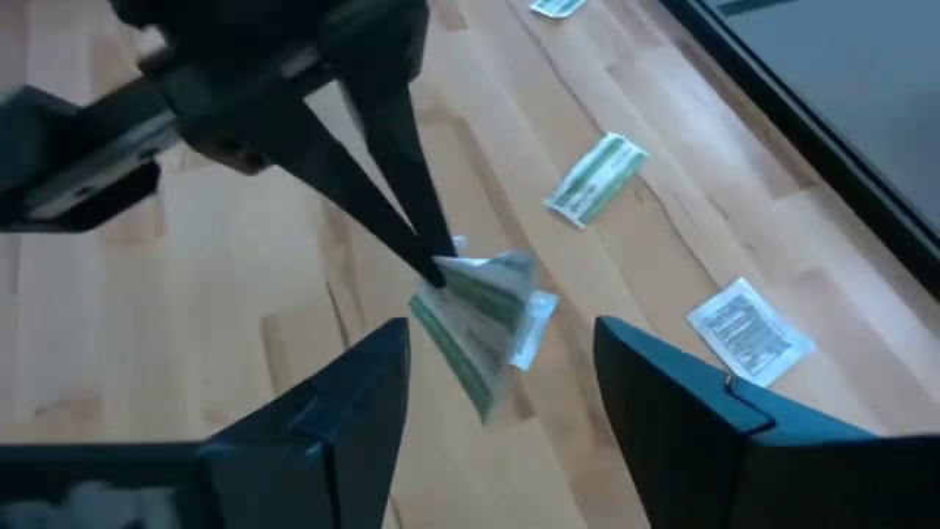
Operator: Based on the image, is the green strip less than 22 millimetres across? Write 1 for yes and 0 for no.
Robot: 0
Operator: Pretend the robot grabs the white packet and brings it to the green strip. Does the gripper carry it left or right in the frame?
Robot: left
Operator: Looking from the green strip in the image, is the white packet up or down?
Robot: down
